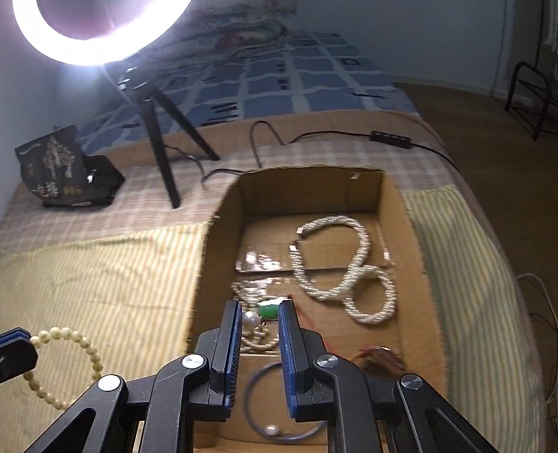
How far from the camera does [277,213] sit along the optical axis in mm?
316

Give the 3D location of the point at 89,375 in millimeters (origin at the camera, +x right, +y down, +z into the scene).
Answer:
(-199, 158, 210)

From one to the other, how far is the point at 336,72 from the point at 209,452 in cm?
86.3

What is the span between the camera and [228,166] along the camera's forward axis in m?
0.411

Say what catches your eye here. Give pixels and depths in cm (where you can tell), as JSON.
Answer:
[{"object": "blue bangle", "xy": [266, 428]}, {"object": "box", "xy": [207, 280], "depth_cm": 22.0}, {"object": "smaller white bracelet", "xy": [373, 298]}, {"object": "white rope necklace", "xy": [355, 249]}, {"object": "small pearl stud", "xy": [251, 318], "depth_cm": 23.8}]

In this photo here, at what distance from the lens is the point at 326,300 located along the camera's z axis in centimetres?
24.7

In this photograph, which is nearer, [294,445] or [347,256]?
[294,445]

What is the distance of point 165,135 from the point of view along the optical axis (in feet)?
1.690

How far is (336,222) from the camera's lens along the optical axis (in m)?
0.296

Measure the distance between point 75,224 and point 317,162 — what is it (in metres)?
0.403

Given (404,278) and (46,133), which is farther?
(46,133)

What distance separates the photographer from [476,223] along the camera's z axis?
10.88 inches

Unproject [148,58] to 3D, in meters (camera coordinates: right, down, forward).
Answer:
(-0.502, -0.677, 0.855)

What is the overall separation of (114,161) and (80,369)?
1.359ft

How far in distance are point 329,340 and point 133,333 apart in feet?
0.645

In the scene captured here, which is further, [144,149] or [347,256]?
[144,149]

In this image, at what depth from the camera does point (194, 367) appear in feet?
0.236

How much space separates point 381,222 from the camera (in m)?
0.288
